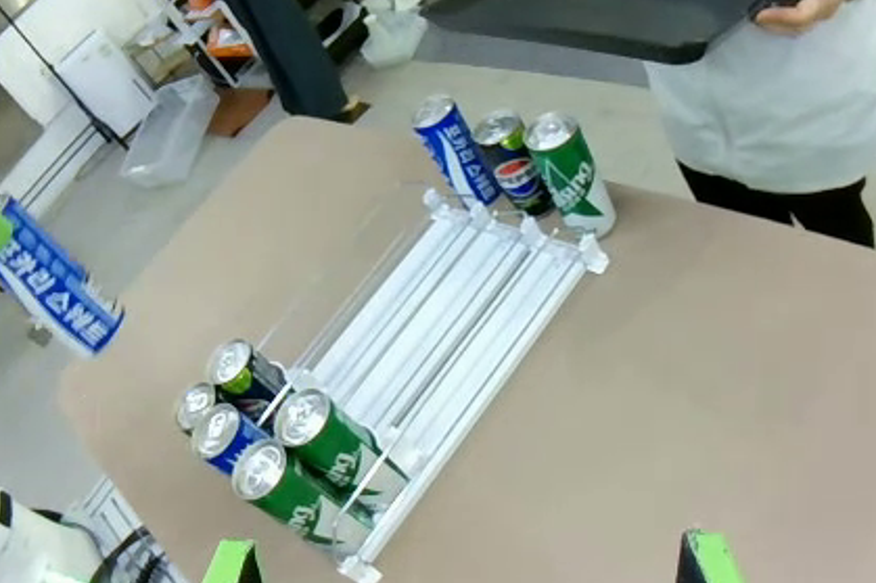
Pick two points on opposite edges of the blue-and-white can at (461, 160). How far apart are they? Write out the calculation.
True span ≈ 13.5 cm
Edge pixels: (425, 101), (488, 202)
Apparent span = √((488 − 425)² + (202 − 101)²) = 119 px
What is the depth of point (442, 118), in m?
0.769
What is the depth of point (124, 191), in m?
3.553
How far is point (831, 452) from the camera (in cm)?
53.0
